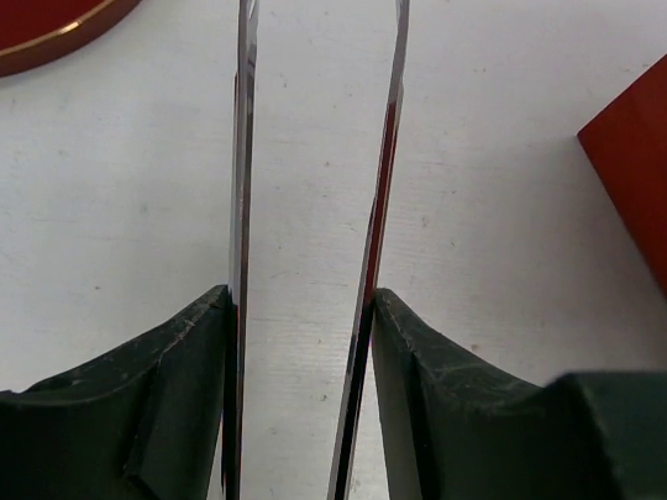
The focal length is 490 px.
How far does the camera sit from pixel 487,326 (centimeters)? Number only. 27.9
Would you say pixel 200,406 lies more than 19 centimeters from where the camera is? Nope.
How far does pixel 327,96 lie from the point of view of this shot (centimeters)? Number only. 31.6
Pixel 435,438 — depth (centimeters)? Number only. 6.8
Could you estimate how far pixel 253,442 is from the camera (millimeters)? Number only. 249
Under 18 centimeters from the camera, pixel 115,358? Yep.
